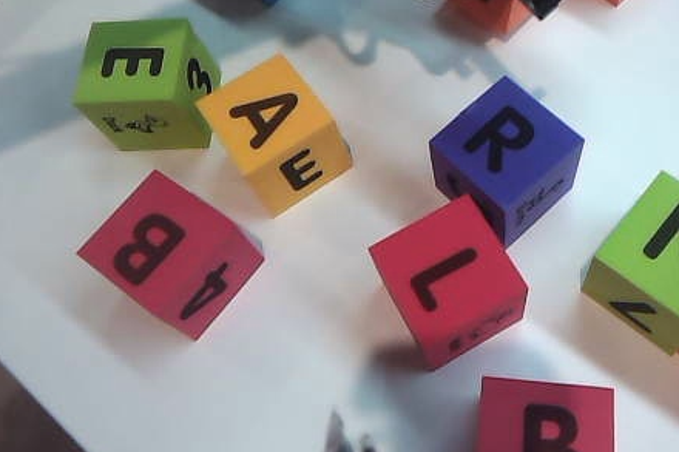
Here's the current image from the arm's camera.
If the aim is to nudge the green block near (145, 80) so it ends up further from the yellow block near (275, 130), should the gripper contact the green block near (145, 80) on its right or left side from the camera's perspective? Return JSON.

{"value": "right"}

Could the gripper sweep through the whole left half of the photo and hit the red block near (445, 278)? Return JSON.

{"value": "no"}

Ranking the objects by how close they appear to the image's bottom edge, closest first, does the red block near (445, 278) rank above the purple block near (503, 155)? Return JSON.

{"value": "yes"}

Suppose a haze effect is added that grows stronger toward the top of the picture; which of the green block near (145, 80) or the red block near (445, 278) looks hazier? Return JSON.

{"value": "the green block"}

A curtain drawn sideways across the camera's view hides the green block near (145, 80) sooner than the yellow block near (275, 130). Was it drawn from the left or right? Return JSON.

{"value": "left"}

